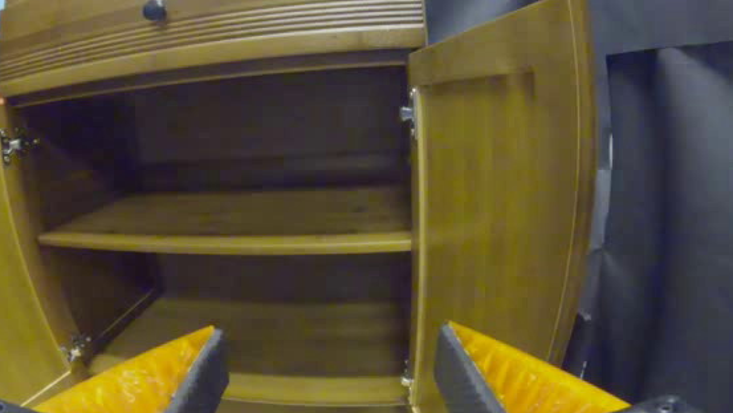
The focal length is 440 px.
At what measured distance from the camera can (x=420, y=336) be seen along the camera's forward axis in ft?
1.567

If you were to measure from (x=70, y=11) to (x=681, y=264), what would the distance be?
119.0 cm

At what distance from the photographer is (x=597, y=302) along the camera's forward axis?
3.668ft

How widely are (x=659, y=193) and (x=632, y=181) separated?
0.398ft

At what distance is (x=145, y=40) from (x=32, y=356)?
54.8cm

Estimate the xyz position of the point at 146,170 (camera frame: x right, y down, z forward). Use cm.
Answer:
(-48.5, -8.3, 84.4)

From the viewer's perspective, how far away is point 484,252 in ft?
0.855

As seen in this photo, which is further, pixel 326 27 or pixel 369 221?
pixel 369 221

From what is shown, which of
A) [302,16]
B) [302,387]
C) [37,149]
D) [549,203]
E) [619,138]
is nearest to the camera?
[549,203]

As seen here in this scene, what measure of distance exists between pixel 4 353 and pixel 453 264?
605 millimetres

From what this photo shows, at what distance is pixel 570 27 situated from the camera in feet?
0.417

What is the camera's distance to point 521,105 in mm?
185

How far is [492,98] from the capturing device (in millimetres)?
219

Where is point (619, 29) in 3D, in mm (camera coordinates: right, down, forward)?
(633, -463, 815)

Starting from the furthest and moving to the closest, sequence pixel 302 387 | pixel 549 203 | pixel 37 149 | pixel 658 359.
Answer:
pixel 658 359 → pixel 302 387 → pixel 37 149 → pixel 549 203

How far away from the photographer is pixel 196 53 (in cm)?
39.9

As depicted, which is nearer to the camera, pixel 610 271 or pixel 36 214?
pixel 36 214

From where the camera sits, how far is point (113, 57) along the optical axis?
15.53 inches

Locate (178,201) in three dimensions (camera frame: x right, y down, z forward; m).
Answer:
(-0.337, -0.006, 0.709)

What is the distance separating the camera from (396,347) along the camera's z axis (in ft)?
2.394

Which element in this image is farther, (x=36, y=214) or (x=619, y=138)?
(x=619, y=138)

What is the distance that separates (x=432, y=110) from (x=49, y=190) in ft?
1.908

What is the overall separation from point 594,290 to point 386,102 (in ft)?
2.922
